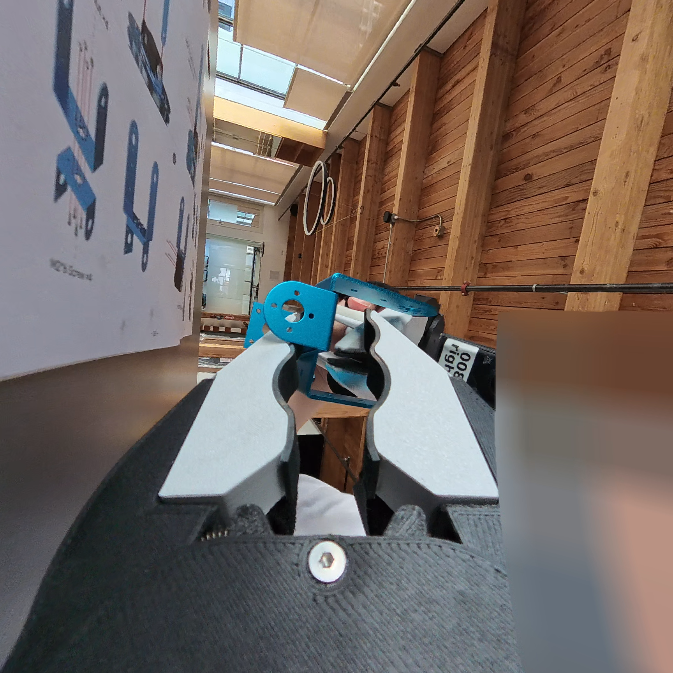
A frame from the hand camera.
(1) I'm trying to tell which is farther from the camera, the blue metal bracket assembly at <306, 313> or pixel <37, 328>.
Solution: The blue metal bracket assembly at <306, 313> is more distant.
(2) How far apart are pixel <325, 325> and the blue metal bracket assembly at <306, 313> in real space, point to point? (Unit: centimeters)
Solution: Best guess: 0.8 centimeters.
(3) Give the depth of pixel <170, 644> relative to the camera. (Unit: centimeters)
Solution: That's 4.1 centimeters.
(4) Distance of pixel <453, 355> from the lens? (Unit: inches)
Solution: It's roughly 10.6 inches from the lens.
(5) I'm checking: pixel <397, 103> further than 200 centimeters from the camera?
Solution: Yes
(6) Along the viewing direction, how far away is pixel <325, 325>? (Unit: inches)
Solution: Roughly 4.7 inches.
